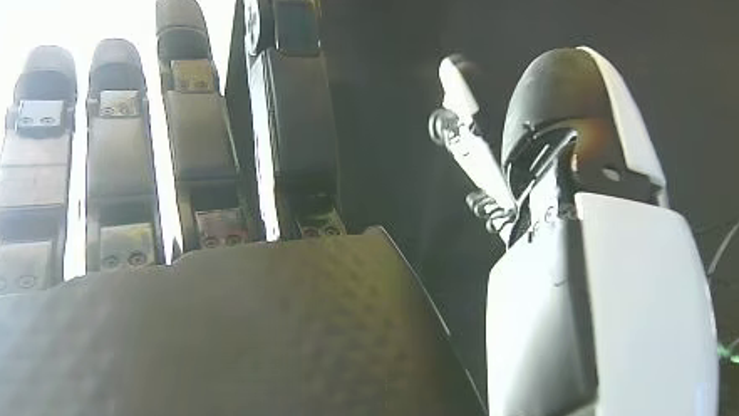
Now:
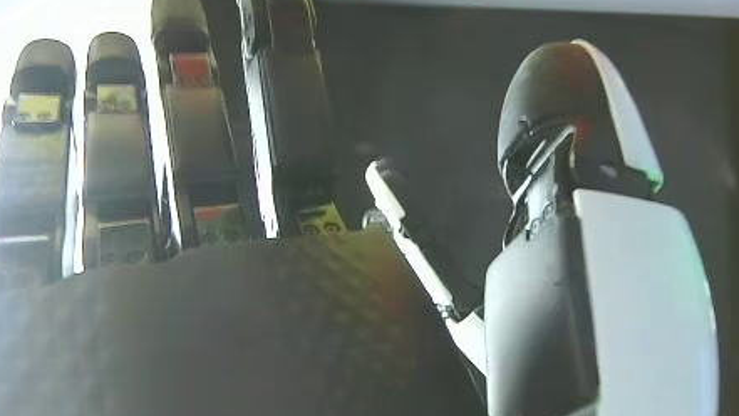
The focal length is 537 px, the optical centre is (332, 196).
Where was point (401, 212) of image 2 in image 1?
[474, 106]
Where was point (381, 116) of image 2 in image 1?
[452, 21]
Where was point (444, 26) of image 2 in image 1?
out of view
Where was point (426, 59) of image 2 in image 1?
out of view
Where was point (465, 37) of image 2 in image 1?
out of view
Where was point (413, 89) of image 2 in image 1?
out of view
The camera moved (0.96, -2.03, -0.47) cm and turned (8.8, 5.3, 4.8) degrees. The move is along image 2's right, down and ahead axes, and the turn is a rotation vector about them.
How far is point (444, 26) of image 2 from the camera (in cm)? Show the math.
Match in image 1: out of view, so can't triangulate
Estimated depth ≈ 84.3 cm
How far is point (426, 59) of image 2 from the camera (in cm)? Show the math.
Match in image 1: out of view, so can't triangulate
Estimated depth ≈ 85.2 cm
